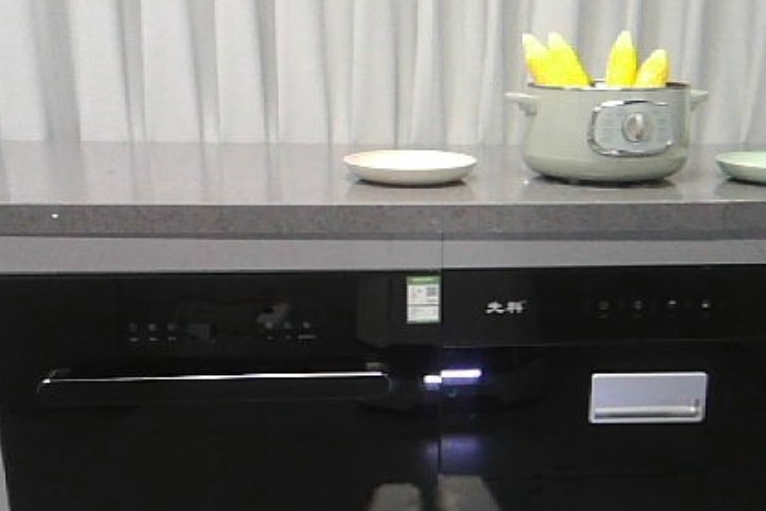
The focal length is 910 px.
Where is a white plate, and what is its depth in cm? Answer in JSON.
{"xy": [404, 173], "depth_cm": 125.9}
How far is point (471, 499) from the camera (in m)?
0.108
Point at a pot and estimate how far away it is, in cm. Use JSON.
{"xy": [592, 132], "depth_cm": 124.9}
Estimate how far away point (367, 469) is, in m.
1.272
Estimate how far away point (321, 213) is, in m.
1.160
